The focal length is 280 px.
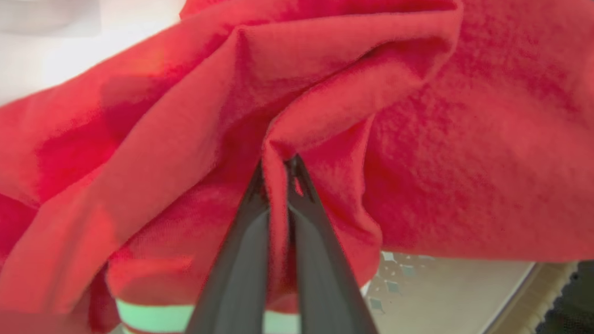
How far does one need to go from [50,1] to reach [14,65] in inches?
1.14

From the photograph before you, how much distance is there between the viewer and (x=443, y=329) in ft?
0.43

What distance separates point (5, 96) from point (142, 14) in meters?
0.07

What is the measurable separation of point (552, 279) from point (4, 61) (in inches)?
9.25

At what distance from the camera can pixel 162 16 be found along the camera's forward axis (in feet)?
0.44

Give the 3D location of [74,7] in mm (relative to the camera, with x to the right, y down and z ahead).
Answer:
(-89, -64, 96)

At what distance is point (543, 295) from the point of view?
0.12 metres

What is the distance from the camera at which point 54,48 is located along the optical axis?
0.333 ft

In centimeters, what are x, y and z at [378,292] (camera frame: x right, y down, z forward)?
(4.3, 6.6, 15.4)

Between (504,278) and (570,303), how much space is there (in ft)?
0.90

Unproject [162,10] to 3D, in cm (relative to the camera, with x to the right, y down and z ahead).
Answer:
(-7.0, -8.2, 13.3)

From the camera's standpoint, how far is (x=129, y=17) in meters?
0.12

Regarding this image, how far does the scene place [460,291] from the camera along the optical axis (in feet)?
0.45

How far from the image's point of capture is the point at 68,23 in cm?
9.9

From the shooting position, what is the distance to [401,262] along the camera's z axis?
0.16 m

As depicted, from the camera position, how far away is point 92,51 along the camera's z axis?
0.12m
